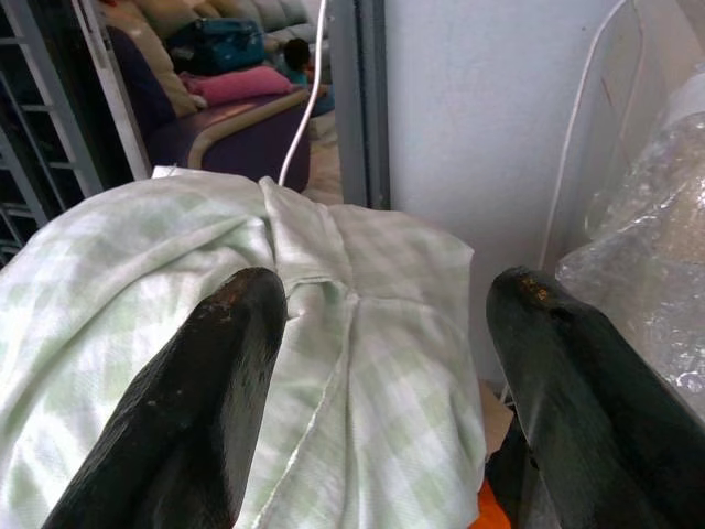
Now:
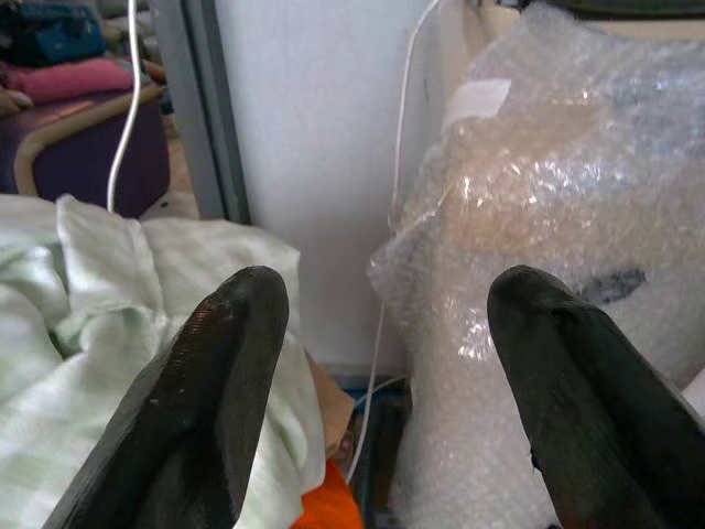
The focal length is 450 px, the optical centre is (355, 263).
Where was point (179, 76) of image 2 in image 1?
[343, 77]
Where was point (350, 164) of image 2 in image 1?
[501, 170]
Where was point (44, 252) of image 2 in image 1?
[259, 223]
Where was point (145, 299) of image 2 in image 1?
[340, 276]
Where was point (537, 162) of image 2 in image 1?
out of view
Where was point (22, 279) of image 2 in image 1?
[241, 245]
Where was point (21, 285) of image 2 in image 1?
[241, 250]
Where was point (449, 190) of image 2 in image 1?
[679, 191]
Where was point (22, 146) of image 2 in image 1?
[196, 141]
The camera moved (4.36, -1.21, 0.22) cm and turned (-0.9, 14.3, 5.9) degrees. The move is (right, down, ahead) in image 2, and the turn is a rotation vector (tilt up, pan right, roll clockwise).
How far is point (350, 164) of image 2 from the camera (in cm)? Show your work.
In image 1: (501, 170)
Lens distortion: small
With the camera's turn undone = (501, 170) rotated by (0.9, -14.3, -5.9) degrees = (374, 159)
Disparity in x = 374 − 350 = 24 px
Pixels from centre = 374 − 355 = 19 px
Depth = (focal length × move right − pixels from centre × move ahead) / disparity = (450 × 4.36 − 19 × 0.22) / 24 = (1962 − 4.18) / 24 = 1957.82 / 24 = 81.6 cm
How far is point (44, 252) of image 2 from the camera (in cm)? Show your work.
In image 1: (259, 223)
Lens distortion: small
With the camera's turn undone = (259, 223) rotated by (0.9, -14.3, -5.9) degrees = (128, 229)
Disparity in x = 128 − 44 = 84 px
Pixels from centre = 128 − 355 = -227 px
Depth = (focal length × move right − pixels from centre × move ahead) / disparity = (450 × 4.36 − (-227) × 0.22) / 84 = (1962 − (-49.94)) / 84 = 2011.94 / 84 = 24.0 cm
